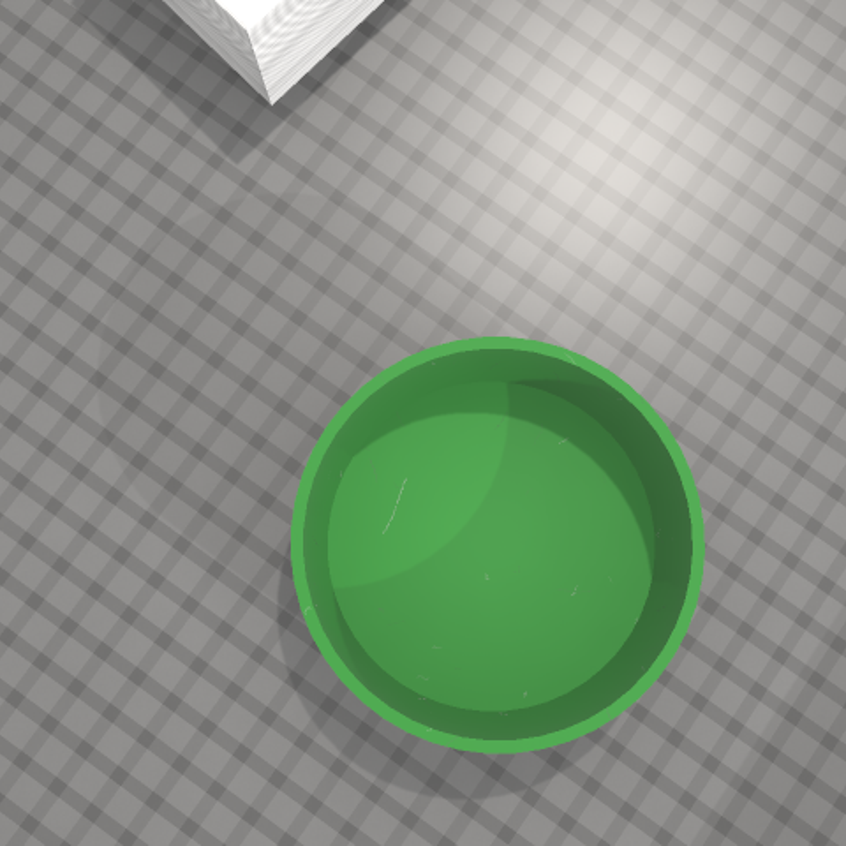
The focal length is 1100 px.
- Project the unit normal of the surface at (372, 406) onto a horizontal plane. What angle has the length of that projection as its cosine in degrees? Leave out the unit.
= 7
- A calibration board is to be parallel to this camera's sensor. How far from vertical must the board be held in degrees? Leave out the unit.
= 82
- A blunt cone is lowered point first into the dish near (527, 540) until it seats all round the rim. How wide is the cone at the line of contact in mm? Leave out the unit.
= 95
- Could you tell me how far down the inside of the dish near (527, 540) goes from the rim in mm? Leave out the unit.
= 28
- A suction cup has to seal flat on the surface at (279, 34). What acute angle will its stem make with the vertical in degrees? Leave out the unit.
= 90
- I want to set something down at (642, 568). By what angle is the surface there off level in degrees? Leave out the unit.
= 1
